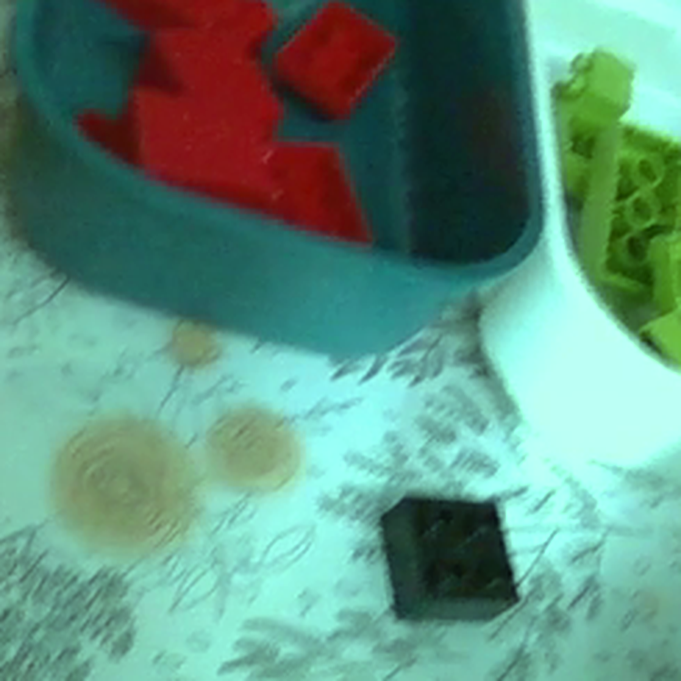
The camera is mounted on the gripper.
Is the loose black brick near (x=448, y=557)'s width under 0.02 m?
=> no
